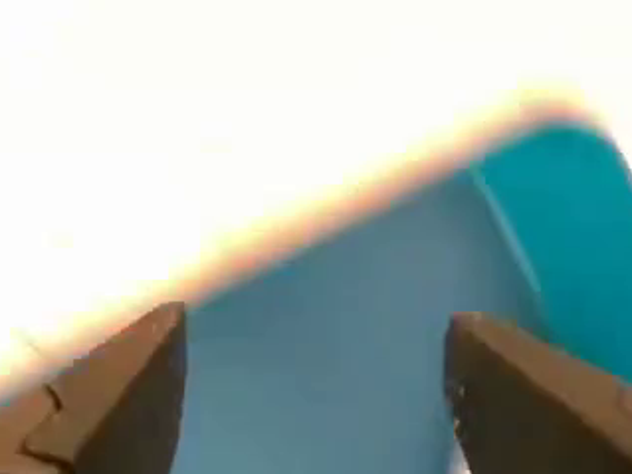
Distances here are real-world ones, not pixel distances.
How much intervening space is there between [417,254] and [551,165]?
55 millimetres

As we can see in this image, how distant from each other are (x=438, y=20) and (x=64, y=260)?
153 millimetres

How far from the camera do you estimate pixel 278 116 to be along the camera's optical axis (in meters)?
0.22

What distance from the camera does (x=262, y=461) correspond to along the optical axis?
0.22 meters

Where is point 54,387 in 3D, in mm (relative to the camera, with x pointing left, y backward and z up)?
(30, -71, -17)

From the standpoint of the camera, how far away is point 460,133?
228 millimetres

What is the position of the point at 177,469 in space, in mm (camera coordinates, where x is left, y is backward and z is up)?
(48, -220, -80)

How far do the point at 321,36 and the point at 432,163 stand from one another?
0.06m

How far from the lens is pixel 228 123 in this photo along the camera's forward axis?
0.714 ft

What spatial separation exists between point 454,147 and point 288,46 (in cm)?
6.8

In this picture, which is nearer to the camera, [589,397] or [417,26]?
[589,397]

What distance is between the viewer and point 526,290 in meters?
0.23

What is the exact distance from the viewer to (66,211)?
0.21 meters

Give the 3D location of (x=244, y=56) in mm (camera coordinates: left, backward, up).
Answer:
(25, -218, 62)

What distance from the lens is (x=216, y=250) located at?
0.717 ft

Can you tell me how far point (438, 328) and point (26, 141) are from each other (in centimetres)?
15.6

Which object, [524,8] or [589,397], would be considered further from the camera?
[524,8]

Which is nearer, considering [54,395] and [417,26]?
[54,395]

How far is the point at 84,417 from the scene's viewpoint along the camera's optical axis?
0.06 meters

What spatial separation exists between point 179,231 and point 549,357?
153mm

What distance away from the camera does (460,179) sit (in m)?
0.23
